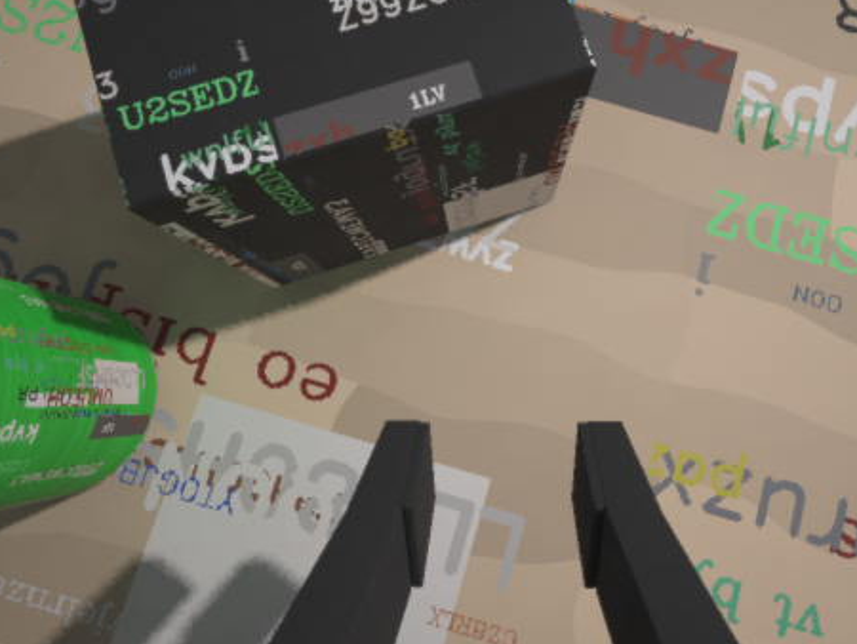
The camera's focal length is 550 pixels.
[INFO] gripper-frame up/down to the box near <322, 54>: 6.8 centimetres up
[INFO] tool tip to the spot at <151, 279>: 15.9 centimetres
[INFO] lateral gap from the gripper to the box near <322, 54>: 4.0 centimetres to the left
[INFO] axial distance tip to the box near <322, 54>: 5.3 centimetres
